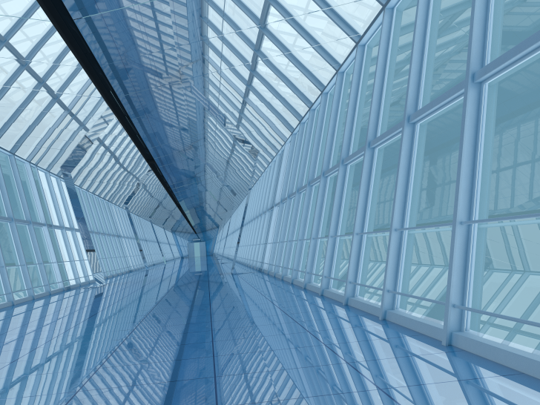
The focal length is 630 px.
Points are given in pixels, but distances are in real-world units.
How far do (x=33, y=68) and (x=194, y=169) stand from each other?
14.8m

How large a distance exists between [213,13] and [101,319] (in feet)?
17.8

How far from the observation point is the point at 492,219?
5.16m

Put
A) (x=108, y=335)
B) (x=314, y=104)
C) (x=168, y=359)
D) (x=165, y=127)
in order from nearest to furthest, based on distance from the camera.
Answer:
(x=168, y=359), (x=108, y=335), (x=165, y=127), (x=314, y=104)

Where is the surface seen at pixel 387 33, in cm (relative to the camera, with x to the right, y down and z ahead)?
(194, -270, 1004)

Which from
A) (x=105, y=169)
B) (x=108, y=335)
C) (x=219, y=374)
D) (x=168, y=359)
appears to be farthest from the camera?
(x=105, y=169)

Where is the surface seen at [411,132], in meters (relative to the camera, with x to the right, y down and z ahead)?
(1.75, -0.86, 7.88)

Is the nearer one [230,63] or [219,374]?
[219,374]

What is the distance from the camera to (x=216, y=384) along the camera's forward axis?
4924 millimetres

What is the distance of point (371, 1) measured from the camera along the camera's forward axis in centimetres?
957

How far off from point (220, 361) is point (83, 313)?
23.4 feet

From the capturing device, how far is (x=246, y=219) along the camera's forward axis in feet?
79.2

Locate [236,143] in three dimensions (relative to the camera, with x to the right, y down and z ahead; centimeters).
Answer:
(-106, -188, 2054)

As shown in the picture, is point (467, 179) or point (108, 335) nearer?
point (467, 179)

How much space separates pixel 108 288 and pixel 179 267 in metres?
21.3

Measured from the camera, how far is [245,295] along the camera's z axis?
13.1 meters

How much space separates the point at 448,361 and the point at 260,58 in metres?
7.18

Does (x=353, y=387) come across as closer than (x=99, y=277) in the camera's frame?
Yes

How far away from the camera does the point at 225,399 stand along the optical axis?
175 inches

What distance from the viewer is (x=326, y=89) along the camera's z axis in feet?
51.2

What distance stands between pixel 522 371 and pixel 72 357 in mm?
4302

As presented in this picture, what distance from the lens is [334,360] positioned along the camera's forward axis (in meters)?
5.44

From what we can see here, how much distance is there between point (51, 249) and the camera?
22.9 m
